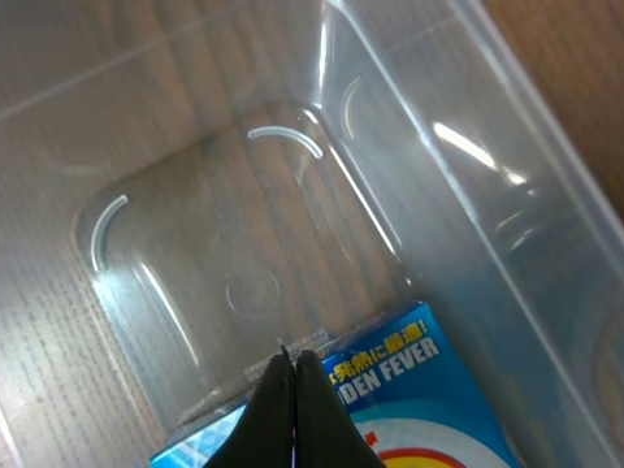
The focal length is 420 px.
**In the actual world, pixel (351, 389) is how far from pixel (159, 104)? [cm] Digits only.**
13.4

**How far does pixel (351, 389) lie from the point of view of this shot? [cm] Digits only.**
13.4

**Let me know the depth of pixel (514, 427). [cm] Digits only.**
16.9

